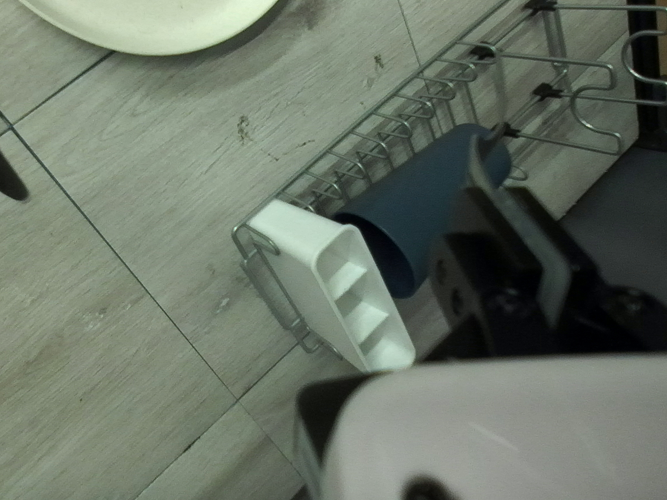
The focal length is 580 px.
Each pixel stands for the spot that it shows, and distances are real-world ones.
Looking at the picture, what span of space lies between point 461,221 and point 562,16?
1.855 feet

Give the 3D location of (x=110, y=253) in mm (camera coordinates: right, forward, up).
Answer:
(-159, 405, -3)

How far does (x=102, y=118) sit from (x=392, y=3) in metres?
0.261

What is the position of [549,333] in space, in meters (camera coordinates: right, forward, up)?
(0.040, 0.117, -0.016)

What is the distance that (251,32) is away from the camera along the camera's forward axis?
0.417 metres

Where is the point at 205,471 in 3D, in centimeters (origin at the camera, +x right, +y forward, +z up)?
(-11.7, 53.4, -20.2)

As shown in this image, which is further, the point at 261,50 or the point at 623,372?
the point at 261,50

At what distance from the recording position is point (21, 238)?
361mm

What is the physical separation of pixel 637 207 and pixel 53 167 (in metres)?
0.674

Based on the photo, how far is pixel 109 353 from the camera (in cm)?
43.0

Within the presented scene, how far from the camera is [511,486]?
2.84 inches

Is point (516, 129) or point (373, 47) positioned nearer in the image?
point (373, 47)

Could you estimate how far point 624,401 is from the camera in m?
0.083

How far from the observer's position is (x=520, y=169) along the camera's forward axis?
676 mm

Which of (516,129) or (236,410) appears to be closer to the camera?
(236,410)

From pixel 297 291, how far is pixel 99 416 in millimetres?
183

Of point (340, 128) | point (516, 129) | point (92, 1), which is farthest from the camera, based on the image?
point (516, 129)

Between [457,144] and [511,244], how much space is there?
383mm

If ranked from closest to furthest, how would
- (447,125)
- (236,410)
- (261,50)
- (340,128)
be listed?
(261,50) → (340,128) → (236,410) → (447,125)

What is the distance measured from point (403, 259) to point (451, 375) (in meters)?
0.403

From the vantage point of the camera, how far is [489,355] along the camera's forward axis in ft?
0.361

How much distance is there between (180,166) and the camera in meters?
0.417

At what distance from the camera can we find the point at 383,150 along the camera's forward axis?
0.526 metres
